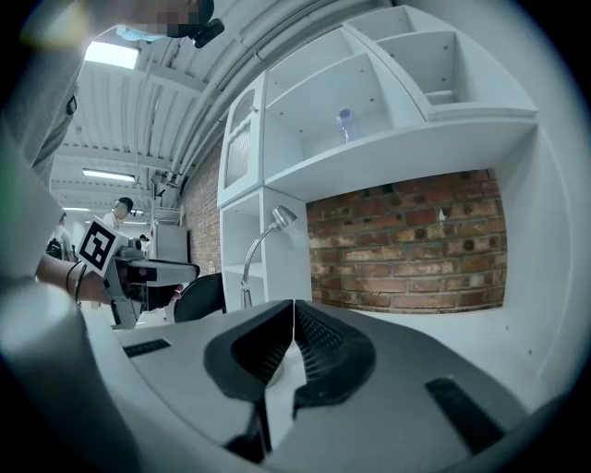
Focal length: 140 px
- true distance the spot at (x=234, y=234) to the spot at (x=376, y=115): 741 mm.
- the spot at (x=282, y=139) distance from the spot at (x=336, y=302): 694 mm.
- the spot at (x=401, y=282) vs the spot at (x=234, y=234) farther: The spot at (x=234, y=234).
